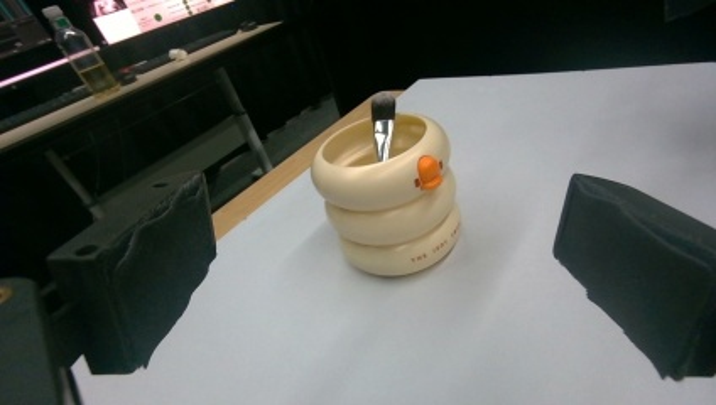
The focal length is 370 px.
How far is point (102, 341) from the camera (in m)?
0.06
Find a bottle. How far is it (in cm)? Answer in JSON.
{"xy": [73, 43], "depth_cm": 102.4}
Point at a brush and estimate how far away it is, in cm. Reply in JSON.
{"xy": [384, 100], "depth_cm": 29.1}
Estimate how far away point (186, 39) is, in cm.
163.0
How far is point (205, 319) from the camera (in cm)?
30.5
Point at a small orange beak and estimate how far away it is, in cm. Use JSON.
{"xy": [428, 164], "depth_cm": 23.0}
